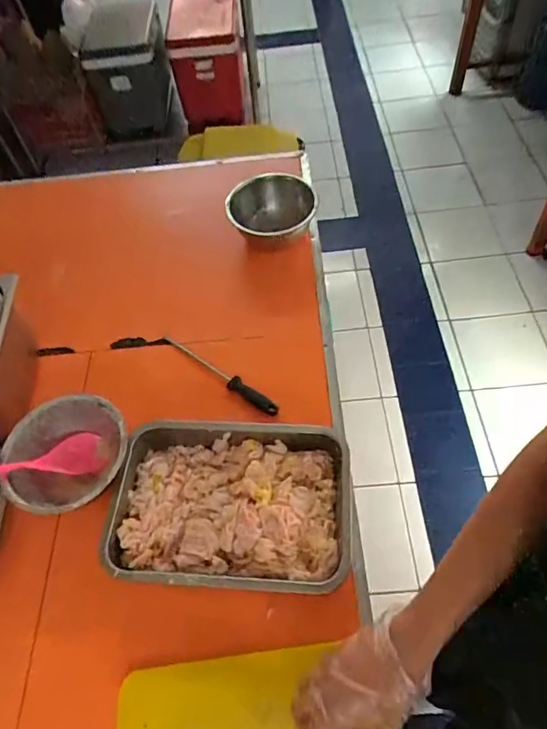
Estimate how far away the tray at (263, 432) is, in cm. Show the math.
Edges: (106, 514), (352, 514)
Real span ≈ 32.9 cm
Apparent span = 352 − 106 = 246 px
Focal length ≈ 490 px
Depth = focal length × real span ÷ apparent span = 490 × 32.9 ÷ 246 = 65.5 cm
